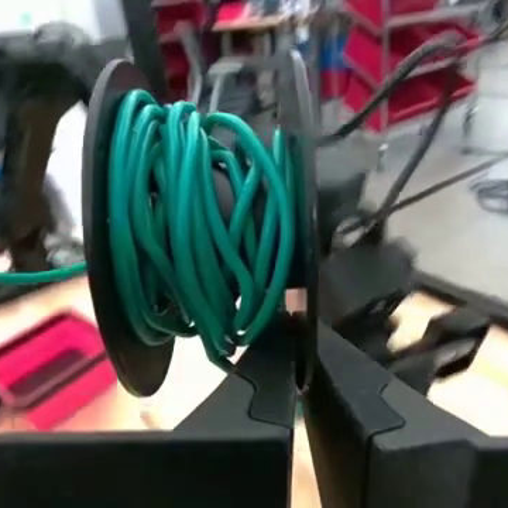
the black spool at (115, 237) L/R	left
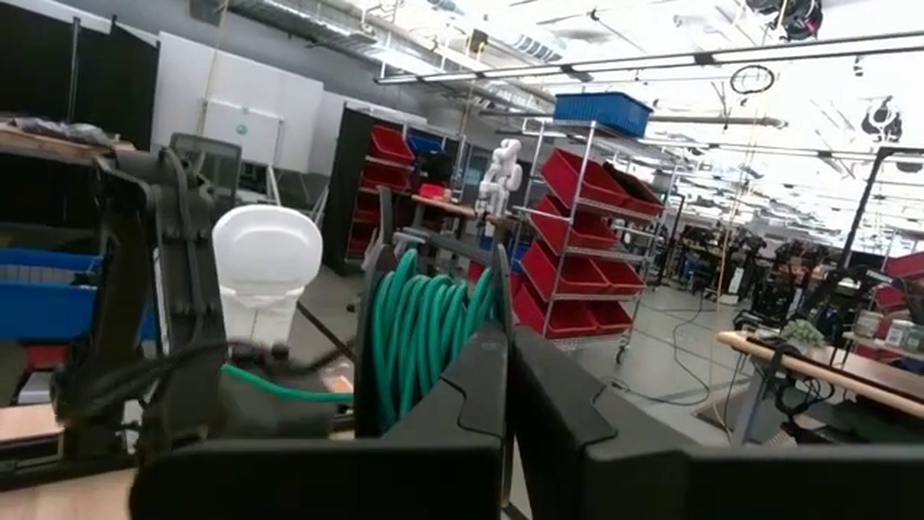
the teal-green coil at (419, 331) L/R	left
